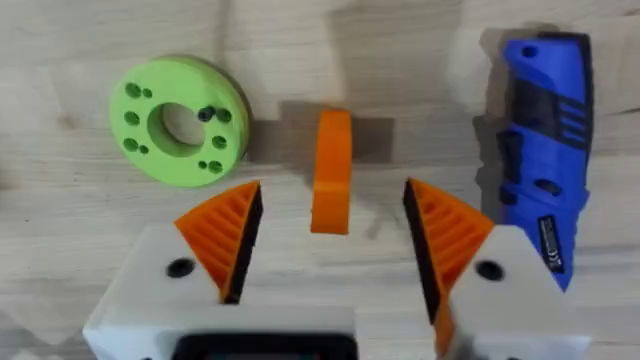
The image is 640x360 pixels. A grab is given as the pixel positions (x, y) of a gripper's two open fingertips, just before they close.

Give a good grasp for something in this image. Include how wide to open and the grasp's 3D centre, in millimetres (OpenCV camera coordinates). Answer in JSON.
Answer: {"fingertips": [[123, 56], [182, 117]], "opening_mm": 51, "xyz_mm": [-113, -58, 243]}

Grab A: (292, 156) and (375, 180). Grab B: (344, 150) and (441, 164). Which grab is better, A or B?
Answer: A

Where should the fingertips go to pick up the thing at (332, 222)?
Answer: [[295, 169], [369, 176]]

